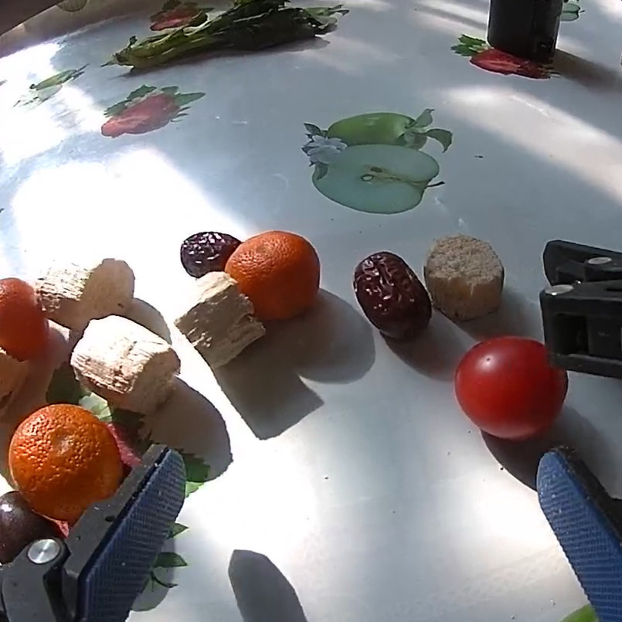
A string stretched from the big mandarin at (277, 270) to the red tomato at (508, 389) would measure 8.0 centimeters.
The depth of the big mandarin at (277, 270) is 15.0 centimeters.
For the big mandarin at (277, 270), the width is 2.7 centimeters.
